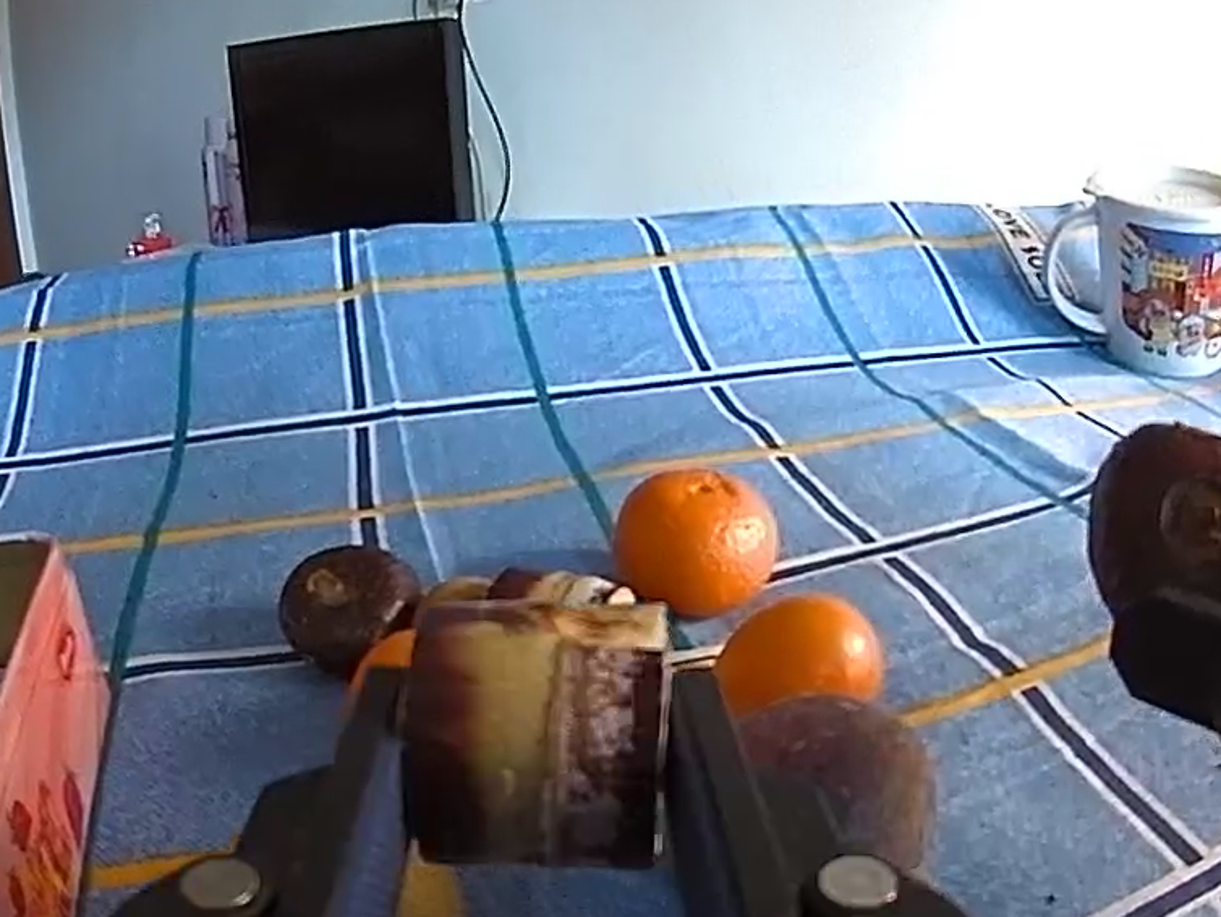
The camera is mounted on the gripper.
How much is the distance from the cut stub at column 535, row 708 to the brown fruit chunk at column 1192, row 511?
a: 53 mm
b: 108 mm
b
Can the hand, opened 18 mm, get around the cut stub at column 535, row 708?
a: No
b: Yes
a
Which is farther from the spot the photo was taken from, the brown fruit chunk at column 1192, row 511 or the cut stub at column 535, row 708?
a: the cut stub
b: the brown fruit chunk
b
